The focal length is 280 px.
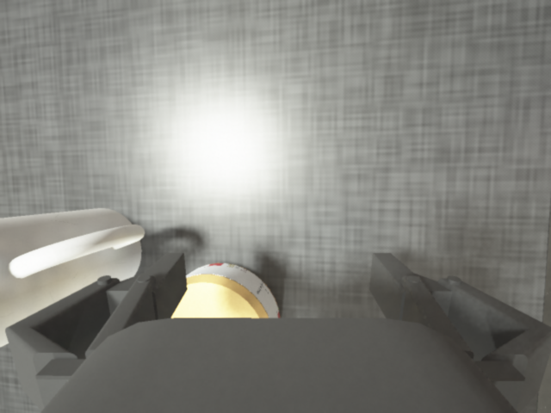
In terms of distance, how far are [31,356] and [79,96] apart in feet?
0.699

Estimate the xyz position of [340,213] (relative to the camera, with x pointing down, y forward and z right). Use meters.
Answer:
(0.005, 0.193, 0.045)

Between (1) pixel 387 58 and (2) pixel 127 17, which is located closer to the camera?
(1) pixel 387 58

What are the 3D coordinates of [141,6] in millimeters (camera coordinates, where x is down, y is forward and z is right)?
(-148, 205, -99)

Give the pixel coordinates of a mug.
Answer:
[66,275]

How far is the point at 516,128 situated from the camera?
0.172 metres

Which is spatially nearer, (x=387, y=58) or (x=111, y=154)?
(x=387, y=58)

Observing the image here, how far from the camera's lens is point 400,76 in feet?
0.592

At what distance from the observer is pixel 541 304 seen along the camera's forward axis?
0.580ft

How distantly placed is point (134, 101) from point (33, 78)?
92 millimetres

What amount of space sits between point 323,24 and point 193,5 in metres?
0.094

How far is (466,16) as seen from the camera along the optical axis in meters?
0.172

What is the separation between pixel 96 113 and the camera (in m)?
0.218

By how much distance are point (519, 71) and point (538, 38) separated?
0.068ft

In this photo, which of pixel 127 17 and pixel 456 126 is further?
pixel 127 17

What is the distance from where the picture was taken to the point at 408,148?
7.20 inches

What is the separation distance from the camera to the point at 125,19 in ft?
0.683

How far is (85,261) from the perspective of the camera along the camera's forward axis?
0.169 metres
